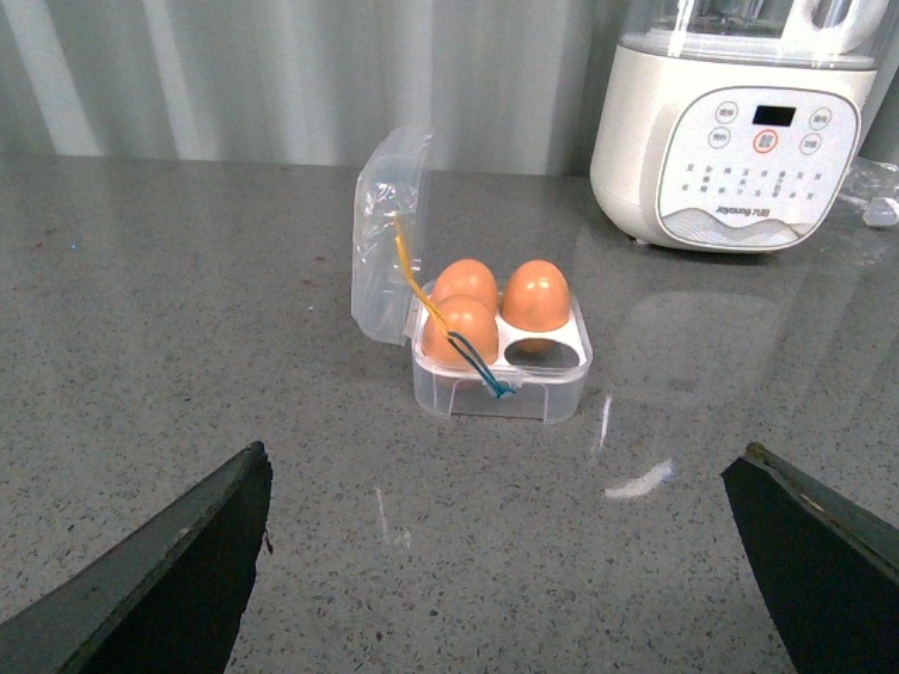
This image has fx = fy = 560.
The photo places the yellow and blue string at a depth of 11.3in.
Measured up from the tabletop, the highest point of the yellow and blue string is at 4.0in.
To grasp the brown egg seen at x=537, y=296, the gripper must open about 1.5in.
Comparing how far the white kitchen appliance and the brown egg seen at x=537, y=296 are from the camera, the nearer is the brown egg.
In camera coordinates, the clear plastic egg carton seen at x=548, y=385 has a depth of 11.6in.
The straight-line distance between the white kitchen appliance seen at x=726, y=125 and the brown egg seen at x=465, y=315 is 11.7in.
